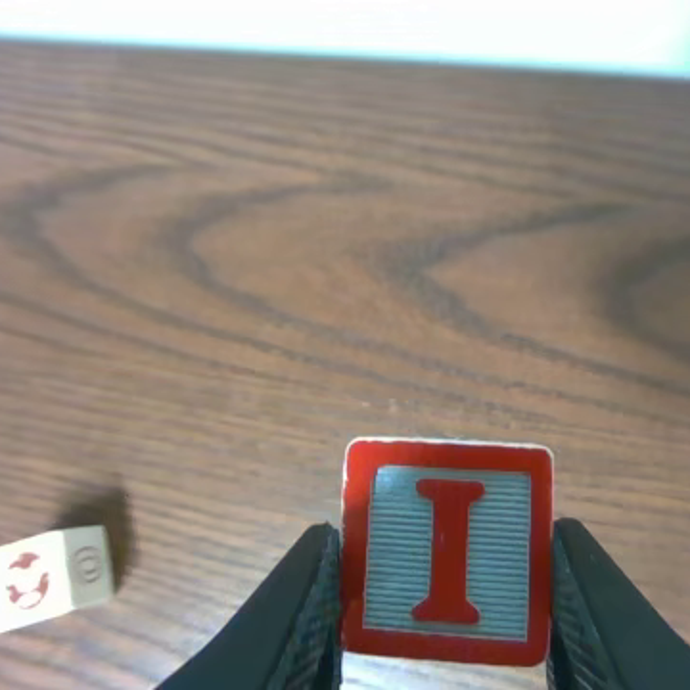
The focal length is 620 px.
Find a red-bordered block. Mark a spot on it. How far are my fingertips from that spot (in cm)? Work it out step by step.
Where the fingertips would meet: at (431, 570), depth ≈ 9.5 cm
Red-bordered block: at (445, 499), depth ≈ 8.4 cm
Forward = object depth − fingertip depth = 8.4 − 9.5 = -1.1 cm
Right of the fingertips ≈ 0.2 cm
Down from the fingertips ≈ -1.4 cm
Straight-line distance = √(forward² + right² + down²) = √((-1.1)² + 0.2² + (-1.4)²) = 1.8 cm
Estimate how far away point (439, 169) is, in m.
0.290
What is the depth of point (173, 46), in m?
0.325
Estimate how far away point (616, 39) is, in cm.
30.1
